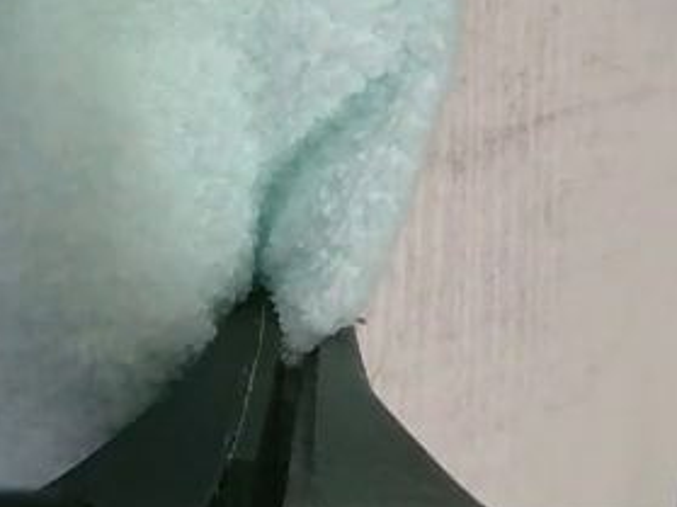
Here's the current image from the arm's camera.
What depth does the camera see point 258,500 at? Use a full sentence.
Point 258,500 has a depth from the camera of 7.6 cm.

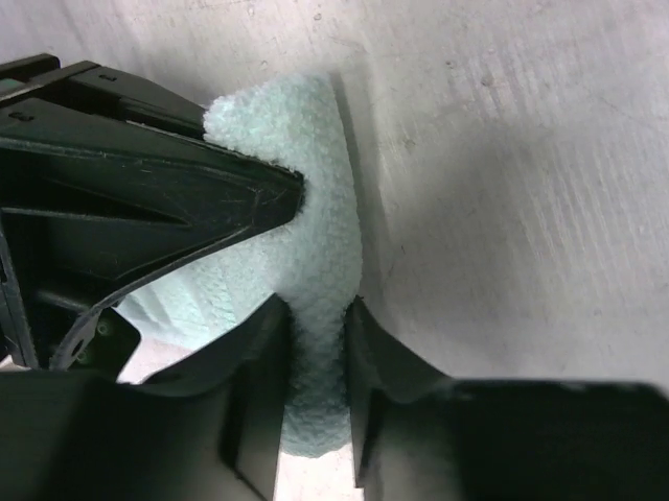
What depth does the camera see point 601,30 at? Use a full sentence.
Point 601,30 has a depth from the camera of 9.3 cm.

